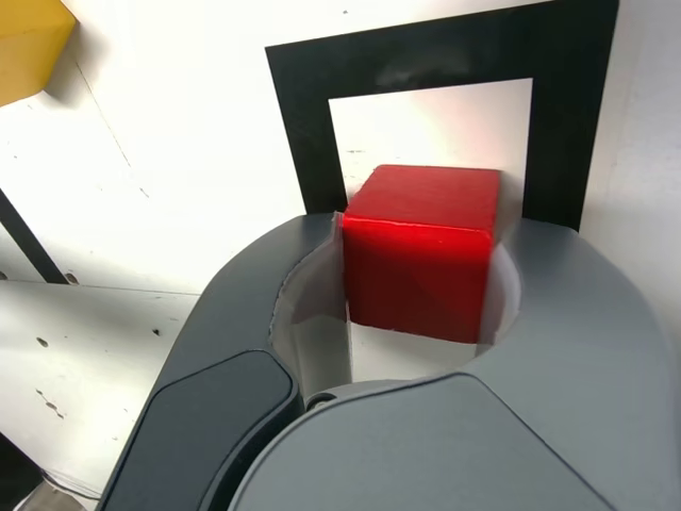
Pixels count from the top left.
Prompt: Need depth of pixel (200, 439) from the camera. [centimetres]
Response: 6.4 centimetres.

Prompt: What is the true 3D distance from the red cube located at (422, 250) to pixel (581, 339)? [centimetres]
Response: ~4.9 centimetres

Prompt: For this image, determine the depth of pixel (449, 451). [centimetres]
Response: Roughly 5.5 centimetres.

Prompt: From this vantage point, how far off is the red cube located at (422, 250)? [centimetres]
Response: I'd say 11.2 centimetres.

